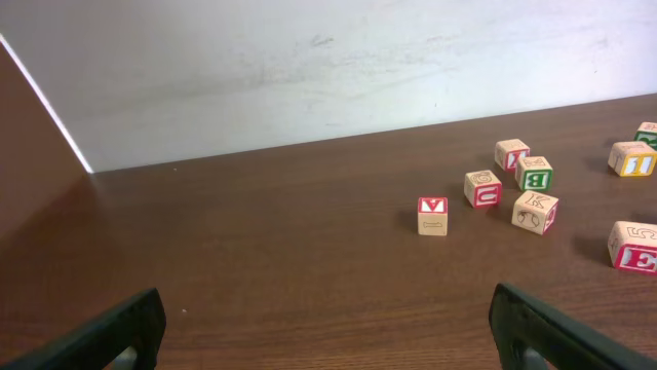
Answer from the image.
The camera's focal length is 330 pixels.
[request] To bring the camera into contact with one of the cube located at x=632, y=236 or the pale wooden block located at x=511, y=149, which needs more travel?
Options: the pale wooden block | the cube
[reply] the pale wooden block
[request] Which side of the pale wooden block located at x=511, y=149, left or right as the camera sees it, would you poke so that it slides closer to the cube located at x=632, y=236?
Options: right | left
[reply] left
[request] If the cube located at x=632, y=236 and the pale wooden block located at x=511, y=149 traded places in a tray, with the pale wooden block located at x=511, y=149 moving to where the cube located at x=632, y=236 is, which way in the image would the pale wooden block located at x=511, y=149 move, right or left?
Options: left | right
[reply] right
[request] If the items were listed from top to bottom as they appear in the image, would the cube located at x=632, y=236 come before the pale wooden block located at x=511, y=149?
Options: no | yes
[reply] no
